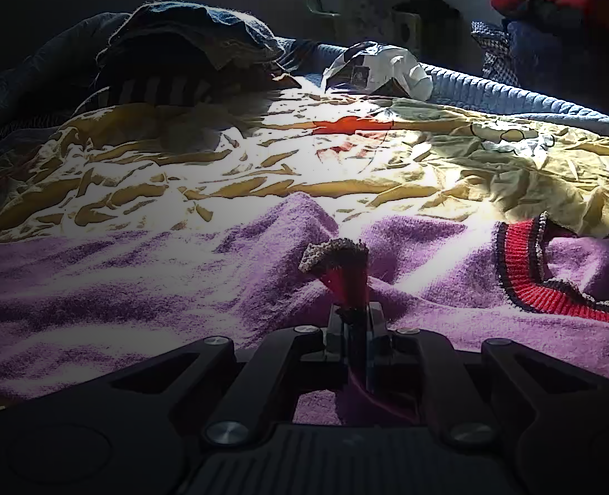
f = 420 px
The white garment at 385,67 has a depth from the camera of 25 inches.
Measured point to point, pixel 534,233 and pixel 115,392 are 10 inches apart.
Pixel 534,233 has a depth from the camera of 9 inches.
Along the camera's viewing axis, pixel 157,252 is 10 inches out.
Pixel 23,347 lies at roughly 7 inches from the camera.
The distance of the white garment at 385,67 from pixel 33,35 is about 68 inches.
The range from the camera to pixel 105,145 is 17 inches.
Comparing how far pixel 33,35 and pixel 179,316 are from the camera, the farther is pixel 33,35.
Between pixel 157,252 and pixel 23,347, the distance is 4 inches.
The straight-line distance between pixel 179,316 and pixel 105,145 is 13 inches.
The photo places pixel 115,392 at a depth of 3 inches.
